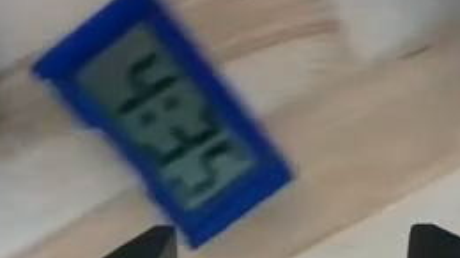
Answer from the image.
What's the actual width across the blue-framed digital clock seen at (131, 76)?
I'd estimate 1.2 inches.
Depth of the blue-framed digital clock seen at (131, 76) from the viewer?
About 5.7 inches from the camera.
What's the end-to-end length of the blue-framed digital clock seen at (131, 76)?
About 2.5 inches.
